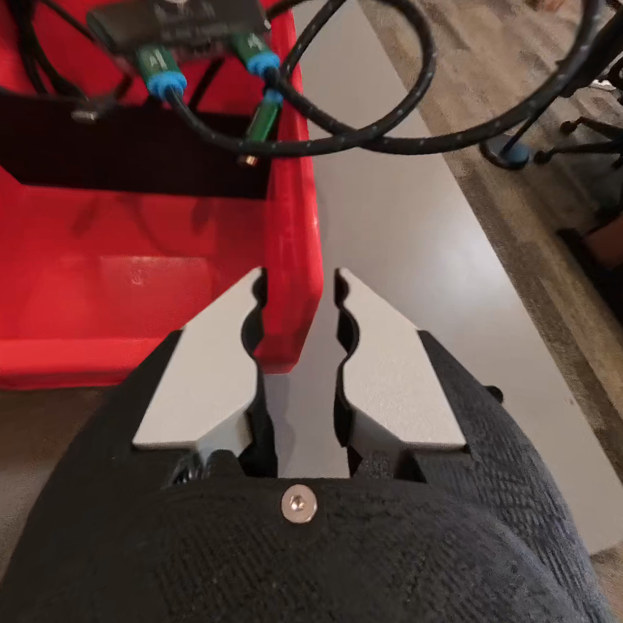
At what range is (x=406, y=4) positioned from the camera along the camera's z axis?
0.452 ft

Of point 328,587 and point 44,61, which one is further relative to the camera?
point 44,61

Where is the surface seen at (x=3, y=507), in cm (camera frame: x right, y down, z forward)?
(-15.3, 9.6, 15.0)

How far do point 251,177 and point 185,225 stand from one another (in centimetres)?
6.2

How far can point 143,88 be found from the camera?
24.1 centimetres

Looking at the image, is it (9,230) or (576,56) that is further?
(9,230)

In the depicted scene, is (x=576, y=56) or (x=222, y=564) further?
(x=576, y=56)

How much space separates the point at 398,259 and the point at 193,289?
0.16m

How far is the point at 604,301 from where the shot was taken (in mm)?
1212

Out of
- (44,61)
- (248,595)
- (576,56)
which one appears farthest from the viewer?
(44,61)

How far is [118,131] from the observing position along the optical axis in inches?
6.78

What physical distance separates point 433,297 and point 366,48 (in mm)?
364

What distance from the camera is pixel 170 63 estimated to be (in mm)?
125

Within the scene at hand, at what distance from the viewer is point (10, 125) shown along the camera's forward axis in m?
0.17

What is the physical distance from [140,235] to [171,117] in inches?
3.49

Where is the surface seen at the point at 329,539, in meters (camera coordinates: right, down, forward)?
(0.003, 0.035, 0.048)

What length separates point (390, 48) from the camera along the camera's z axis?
5.776ft

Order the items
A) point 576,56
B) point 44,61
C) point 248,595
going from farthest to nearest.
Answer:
point 44,61, point 576,56, point 248,595

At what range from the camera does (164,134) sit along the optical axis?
6.90 inches

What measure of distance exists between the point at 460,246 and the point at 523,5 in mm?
3546

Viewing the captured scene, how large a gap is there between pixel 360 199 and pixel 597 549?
0.28m

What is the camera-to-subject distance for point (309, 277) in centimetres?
11.6

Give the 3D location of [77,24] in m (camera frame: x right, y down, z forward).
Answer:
(-0.150, -0.185, 0.176)
